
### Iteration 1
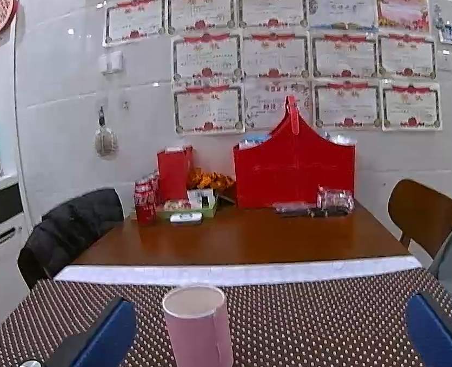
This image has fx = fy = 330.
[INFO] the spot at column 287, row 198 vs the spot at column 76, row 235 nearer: The spot at column 76, row 235
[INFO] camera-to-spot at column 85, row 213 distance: 99.9 centimeters
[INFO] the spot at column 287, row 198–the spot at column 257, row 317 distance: 64.5 centimeters
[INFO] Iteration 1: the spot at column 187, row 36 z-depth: 122.4 centimeters

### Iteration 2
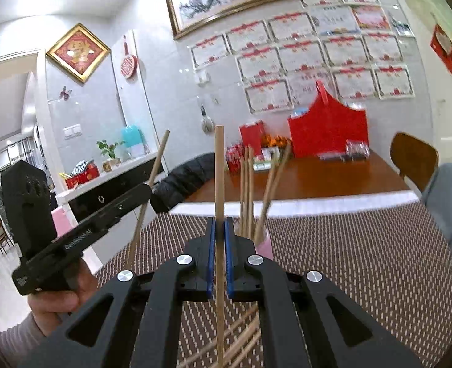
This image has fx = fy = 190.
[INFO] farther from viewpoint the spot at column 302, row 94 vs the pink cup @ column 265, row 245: The spot at column 302, row 94
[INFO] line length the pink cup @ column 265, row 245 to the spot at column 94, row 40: 209.1 centimeters

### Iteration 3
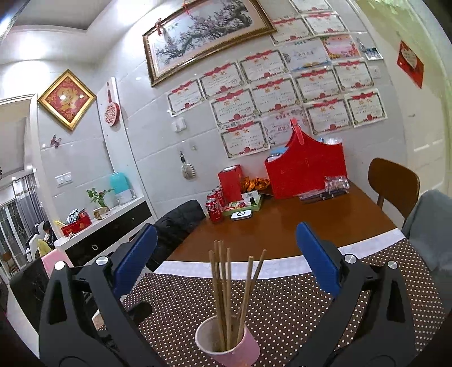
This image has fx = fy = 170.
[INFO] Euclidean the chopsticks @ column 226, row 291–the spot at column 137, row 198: 144.3 centimeters
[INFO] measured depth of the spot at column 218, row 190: 98.2 centimeters
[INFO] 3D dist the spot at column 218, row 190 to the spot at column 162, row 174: 57.1 centimeters
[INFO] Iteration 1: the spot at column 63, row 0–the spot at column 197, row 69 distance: 75.4 centimeters

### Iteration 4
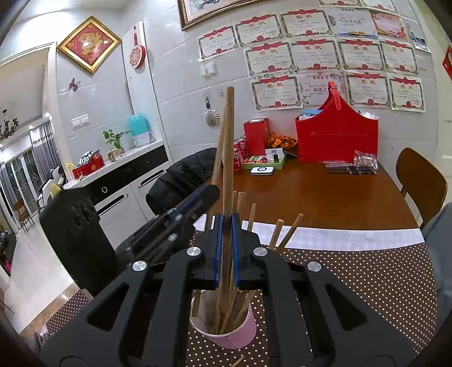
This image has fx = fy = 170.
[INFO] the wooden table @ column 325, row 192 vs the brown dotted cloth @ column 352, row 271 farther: The wooden table
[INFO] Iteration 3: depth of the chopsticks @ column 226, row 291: 22.0 centimeters
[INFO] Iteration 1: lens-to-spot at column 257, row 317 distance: 51.5 centimeters
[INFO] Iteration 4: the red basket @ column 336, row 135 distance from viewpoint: 64.4 centimeters
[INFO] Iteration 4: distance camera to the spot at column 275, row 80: 84.4 centimeters
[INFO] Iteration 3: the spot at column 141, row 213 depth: 132.6 centimeters
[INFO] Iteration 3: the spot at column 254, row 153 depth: 104.5 centimeters
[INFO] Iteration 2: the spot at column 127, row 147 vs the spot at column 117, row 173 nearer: The spot at column 117, row 173
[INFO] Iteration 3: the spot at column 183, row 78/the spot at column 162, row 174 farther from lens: The spot at column 162, row 174
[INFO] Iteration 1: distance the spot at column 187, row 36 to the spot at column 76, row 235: 83.3 centimeters
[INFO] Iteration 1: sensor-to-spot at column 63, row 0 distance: 123.0 centimeters
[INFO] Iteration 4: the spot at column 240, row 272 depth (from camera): 6.8 centimeters
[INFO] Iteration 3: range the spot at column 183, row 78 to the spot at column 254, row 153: 71.5 centimeters
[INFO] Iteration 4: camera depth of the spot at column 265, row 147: 91.4 centimeters
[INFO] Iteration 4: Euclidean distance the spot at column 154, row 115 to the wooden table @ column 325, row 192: 137.7 centimeters
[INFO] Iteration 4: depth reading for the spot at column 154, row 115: 134.4 centimeters
